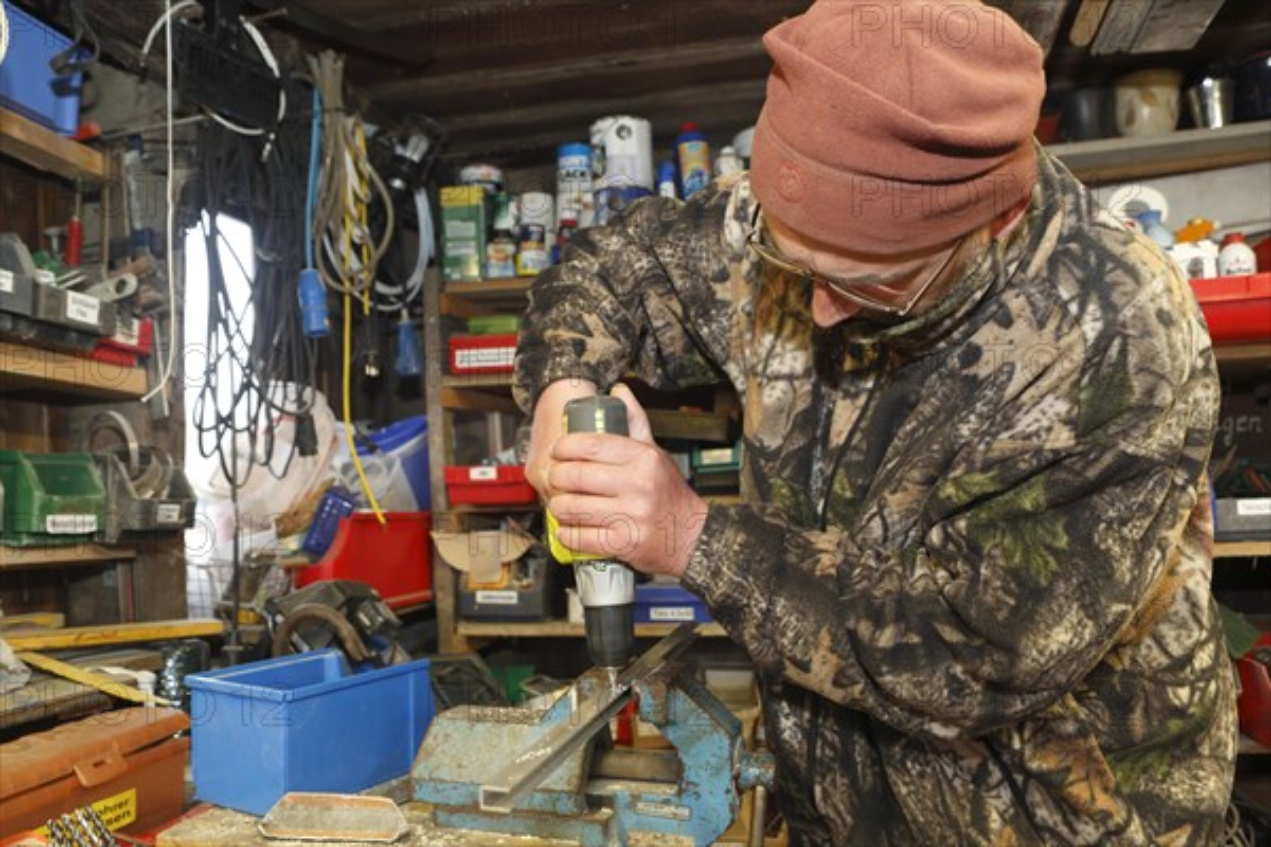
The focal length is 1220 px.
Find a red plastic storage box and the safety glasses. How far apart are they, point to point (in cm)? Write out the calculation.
Red plastic storage box: at (380, 557), depth ≈ 181.2 cm
Safety glasses: at (854, 291), depth ≈ 87.8 cm
Gap in the image plane ≈ 61.5 cm
Depth gap = 181.2 - 87.8 = 93.4 cm
Distance = √(gap in the image plane² + depth gap²) = √(61.5² + 93.4²) = 111.8 cm
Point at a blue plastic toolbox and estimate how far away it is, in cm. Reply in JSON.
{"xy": [303, 727], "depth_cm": 109.6}
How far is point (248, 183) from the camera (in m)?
1.649
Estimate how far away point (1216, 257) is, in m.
1.616
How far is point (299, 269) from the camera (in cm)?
173.2
